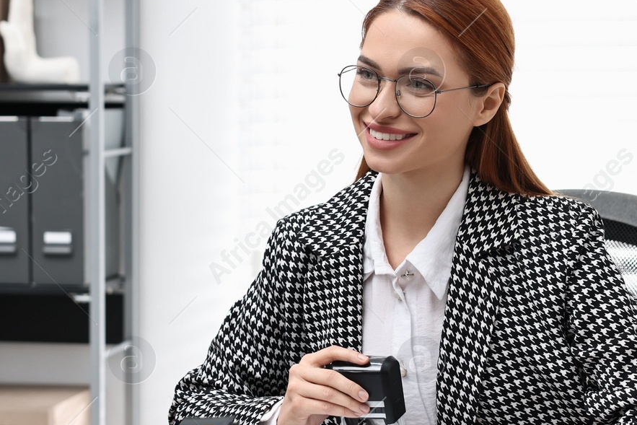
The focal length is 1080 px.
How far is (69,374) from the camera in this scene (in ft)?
10.4

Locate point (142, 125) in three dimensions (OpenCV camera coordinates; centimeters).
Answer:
(-50, -25, 306)

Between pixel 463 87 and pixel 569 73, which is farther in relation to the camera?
pixel 569 73

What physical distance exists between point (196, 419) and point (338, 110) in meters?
1.77

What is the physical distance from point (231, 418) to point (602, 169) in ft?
5.99

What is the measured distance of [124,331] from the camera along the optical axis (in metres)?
3.08

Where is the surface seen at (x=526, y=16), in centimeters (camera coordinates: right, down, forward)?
(55, -52, 287)

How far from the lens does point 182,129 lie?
3.04m

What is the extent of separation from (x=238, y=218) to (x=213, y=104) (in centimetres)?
33

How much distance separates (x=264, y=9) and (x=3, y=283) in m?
1.02

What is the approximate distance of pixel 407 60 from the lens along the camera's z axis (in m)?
1.60

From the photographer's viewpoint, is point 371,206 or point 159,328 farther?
point 159,328

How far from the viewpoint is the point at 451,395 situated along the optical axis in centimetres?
156

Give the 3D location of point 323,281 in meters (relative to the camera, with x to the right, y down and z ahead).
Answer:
(0.01, 0.11, 1.67)

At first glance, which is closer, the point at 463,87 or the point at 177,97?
the point at 463,87

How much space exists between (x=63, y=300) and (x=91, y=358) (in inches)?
14.0

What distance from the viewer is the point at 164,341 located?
10.2 feet

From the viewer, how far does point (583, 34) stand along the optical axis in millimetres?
2858

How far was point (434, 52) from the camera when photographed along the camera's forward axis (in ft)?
5.28

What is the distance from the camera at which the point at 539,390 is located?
60.7 inches

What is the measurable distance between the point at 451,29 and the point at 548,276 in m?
0.39
